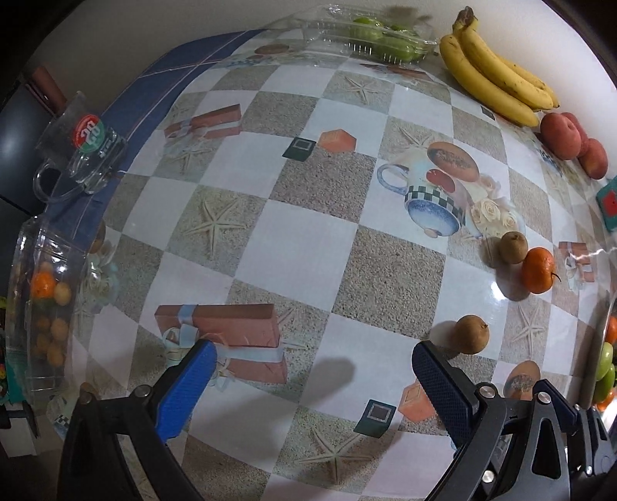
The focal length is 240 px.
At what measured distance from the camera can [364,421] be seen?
12.6 centimetres

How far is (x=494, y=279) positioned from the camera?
0.142 metres

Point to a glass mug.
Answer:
(83,154)

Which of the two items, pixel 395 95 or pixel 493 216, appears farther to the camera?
pixel 395 95

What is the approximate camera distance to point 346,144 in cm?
17.3

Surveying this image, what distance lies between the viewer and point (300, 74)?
19.6 centimetres

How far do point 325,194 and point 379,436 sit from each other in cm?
17.1

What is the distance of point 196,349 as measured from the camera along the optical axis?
9.5 centimetres

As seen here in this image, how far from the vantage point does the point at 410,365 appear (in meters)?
0.134

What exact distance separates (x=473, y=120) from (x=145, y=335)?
0.376 metres

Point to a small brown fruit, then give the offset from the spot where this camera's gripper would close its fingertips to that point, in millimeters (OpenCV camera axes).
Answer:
(471, 333), offset (95, 2, -16)

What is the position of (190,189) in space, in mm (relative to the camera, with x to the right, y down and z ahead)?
(-103, -69, 171)

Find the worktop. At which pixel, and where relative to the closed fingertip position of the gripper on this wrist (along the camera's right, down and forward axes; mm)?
[308, 247], offset (-2, -51, 24)

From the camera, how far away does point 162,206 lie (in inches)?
6.68

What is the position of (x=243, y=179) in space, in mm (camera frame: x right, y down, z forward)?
(-54, -72, 170)

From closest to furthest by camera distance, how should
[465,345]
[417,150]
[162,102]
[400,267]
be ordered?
1. [465,345]
2. [400,267]
3. [417,150]
4. [162,102]

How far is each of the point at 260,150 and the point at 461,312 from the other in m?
0.198

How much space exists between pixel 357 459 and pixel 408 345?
8.6 centimetres

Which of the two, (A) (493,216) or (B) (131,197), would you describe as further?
(B) (131,197)

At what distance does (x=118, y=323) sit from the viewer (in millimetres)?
147
